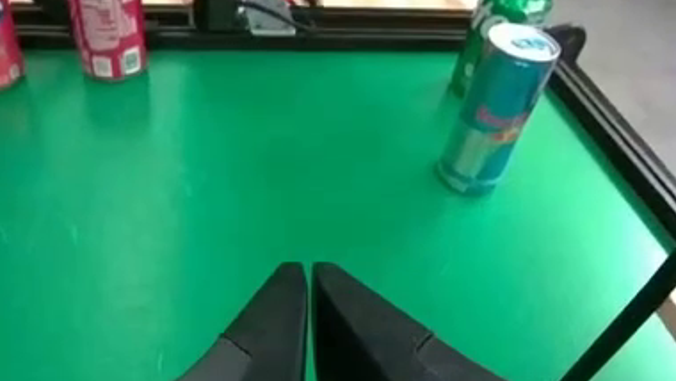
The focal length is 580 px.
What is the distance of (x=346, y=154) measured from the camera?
1.731 ft

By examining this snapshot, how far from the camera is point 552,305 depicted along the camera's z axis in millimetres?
442

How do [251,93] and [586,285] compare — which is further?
[251,93]

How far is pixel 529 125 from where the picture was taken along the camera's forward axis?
0.605m

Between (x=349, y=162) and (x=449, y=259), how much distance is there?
12.4cm

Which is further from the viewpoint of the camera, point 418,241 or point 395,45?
point 395,45

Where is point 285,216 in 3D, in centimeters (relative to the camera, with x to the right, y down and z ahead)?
(-4.3, 2.0, 46.0)

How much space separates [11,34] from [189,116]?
0.180 m

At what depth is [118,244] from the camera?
16.15 inches

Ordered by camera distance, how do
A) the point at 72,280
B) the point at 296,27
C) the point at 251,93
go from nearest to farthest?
the point at 72,280 → the point at 251,93 → the point at 296,27

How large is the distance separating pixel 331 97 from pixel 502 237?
218 mm

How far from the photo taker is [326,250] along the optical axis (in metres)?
0.442

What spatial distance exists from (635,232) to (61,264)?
458mm

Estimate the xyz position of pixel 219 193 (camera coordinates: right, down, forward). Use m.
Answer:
(-0.098, 0.002, 0.467)

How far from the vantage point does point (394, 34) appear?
676 mm

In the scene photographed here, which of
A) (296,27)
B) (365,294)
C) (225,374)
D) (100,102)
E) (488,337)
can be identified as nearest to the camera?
(225,374)

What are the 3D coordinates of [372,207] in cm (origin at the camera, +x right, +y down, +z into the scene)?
(2.7, 1.4, 48.5)

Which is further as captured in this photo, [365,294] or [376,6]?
[376,6]

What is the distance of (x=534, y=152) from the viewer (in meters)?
0.573

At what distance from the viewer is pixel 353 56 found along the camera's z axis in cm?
65.6

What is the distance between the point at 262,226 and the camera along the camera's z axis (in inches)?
17.61

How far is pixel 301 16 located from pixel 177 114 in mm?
216

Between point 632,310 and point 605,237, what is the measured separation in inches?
9.52
